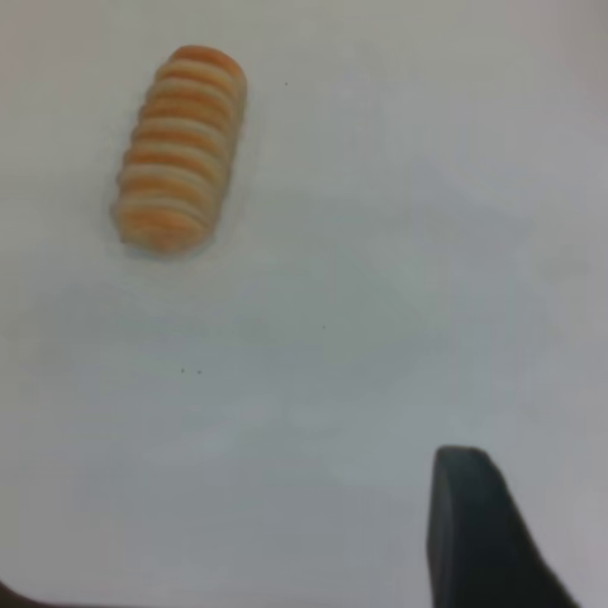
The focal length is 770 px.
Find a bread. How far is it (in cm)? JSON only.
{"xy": [176, 167], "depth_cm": 44.8}
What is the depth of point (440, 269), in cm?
47.5
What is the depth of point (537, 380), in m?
0.45
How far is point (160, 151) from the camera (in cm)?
45.4
